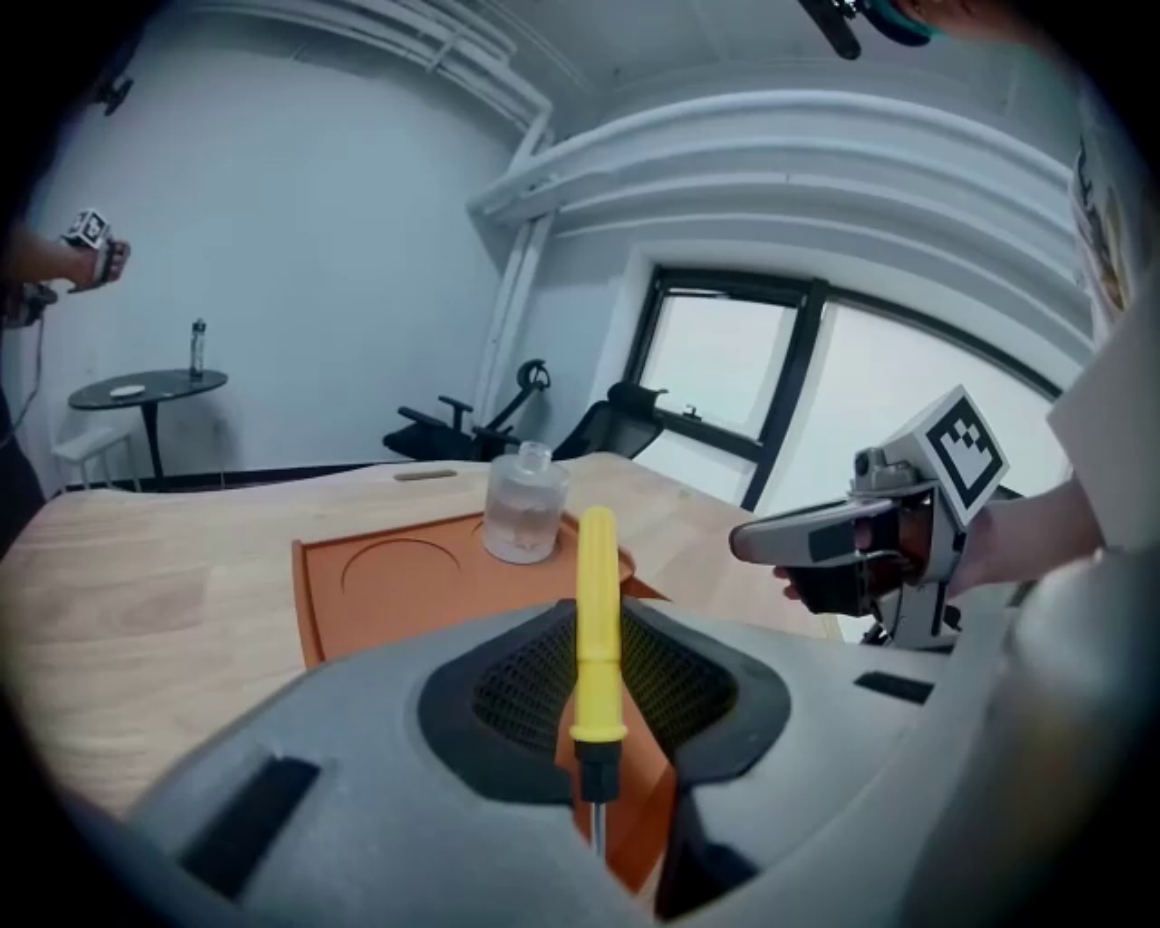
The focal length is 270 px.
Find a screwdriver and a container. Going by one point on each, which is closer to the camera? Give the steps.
Screwdriver: at (593, 618), depth ≈ 10.0 cm
Container: at (521, 510), depth ≈ 19.6 cm
Compare the depths: 10.0 < 19.6
Answer: screwdriver
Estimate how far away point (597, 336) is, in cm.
140.0
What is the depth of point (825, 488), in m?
1.020
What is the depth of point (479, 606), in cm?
16.1
